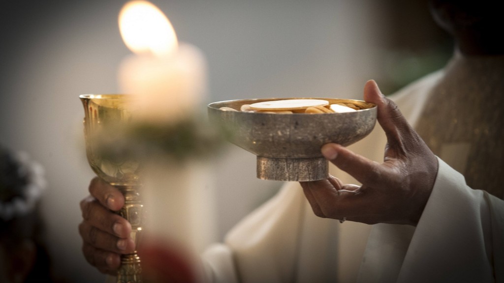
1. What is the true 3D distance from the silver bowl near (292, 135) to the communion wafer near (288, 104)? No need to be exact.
Approximately 46 mm.
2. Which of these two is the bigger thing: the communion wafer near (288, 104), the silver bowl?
That's the silver bowl.
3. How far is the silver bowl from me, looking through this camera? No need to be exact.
574 mm.
